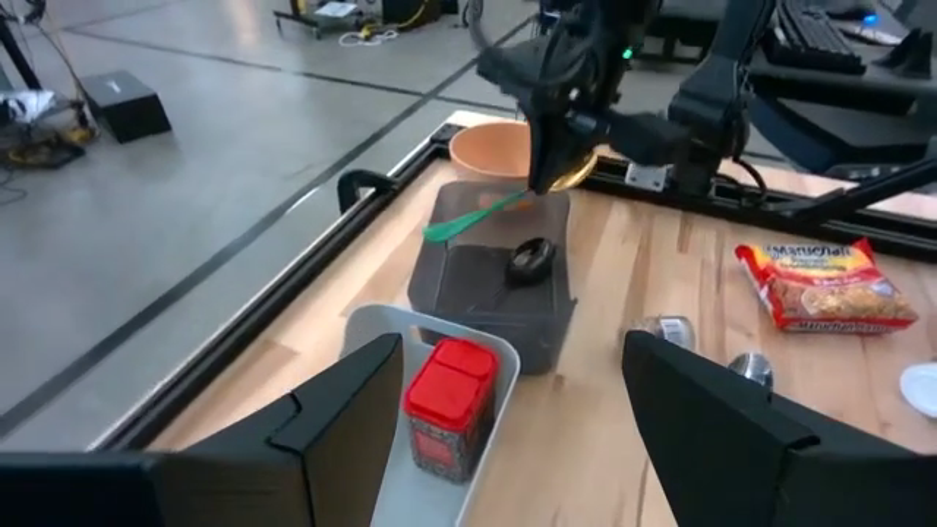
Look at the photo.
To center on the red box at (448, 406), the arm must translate left.
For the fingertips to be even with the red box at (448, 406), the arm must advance 15.4 cm.
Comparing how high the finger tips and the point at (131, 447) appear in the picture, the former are higher.
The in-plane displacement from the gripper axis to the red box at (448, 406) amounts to 2.6 cm to the left and 12.8 cm down.
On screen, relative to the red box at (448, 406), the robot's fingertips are higher.
